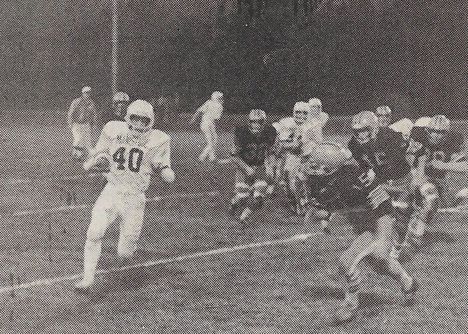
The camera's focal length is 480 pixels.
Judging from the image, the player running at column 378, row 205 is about 1.77 m long.
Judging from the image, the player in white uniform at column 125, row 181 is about 1.70 m long.
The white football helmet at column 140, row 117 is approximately 0.25 m in width.
